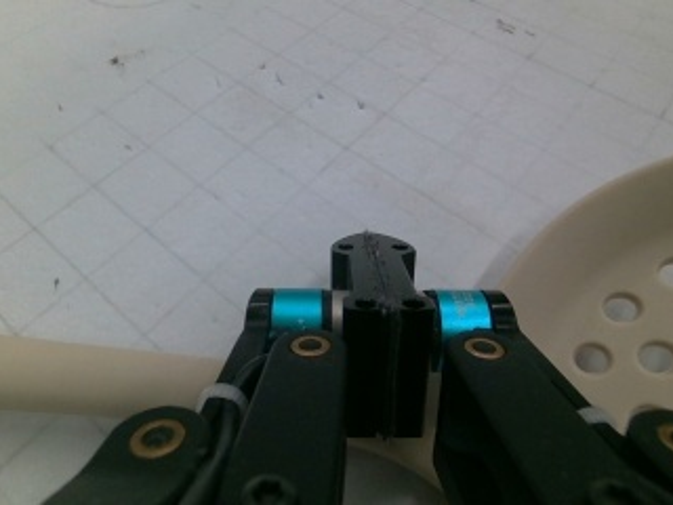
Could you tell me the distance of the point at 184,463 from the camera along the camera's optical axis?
51mm

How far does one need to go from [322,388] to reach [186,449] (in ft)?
0.06

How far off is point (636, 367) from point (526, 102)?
0.314ft

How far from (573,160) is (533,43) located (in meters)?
0.06

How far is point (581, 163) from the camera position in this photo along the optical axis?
142mm

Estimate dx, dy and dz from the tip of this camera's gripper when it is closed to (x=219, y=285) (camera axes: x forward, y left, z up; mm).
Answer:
(2, 36, -1)

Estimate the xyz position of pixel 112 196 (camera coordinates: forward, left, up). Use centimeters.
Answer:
(12.9, 6.5, 1.6)

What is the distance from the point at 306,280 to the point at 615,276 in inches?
2.82

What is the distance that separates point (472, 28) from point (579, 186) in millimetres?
80

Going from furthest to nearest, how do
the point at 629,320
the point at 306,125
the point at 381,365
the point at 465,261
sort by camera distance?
1. the point at 306,125
2. the point at 465,261
3. the point at 629,320
4. the point at 381,365

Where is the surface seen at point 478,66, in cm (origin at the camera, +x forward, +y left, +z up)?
(16.5, -5.1, 6.7)

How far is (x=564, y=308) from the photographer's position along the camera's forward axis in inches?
4.01

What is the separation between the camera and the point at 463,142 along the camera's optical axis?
145 millimetres

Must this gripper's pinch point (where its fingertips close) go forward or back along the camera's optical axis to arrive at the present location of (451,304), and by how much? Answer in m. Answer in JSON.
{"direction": "back", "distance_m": 0.032}

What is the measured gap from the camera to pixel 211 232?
0.12 meters

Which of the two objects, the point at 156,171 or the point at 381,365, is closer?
the point at 381,365

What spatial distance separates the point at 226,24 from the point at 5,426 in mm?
151

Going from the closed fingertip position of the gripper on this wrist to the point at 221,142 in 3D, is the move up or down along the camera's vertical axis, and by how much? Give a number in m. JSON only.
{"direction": "up", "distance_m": 0.042}

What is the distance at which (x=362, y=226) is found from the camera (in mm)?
127

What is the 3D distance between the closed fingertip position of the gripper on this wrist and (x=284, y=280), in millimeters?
20

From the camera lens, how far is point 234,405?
0.211 feet

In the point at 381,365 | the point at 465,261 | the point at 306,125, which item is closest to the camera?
the point at 381,365

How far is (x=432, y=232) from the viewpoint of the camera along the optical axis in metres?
0.13

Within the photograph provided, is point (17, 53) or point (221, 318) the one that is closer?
point (221, 318)

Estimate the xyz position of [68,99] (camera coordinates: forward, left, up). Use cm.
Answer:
(15.0, 9.0, 5.1)

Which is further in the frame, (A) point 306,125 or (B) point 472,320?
(A) point 306,125

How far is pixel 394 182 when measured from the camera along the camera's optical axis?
0.14 m
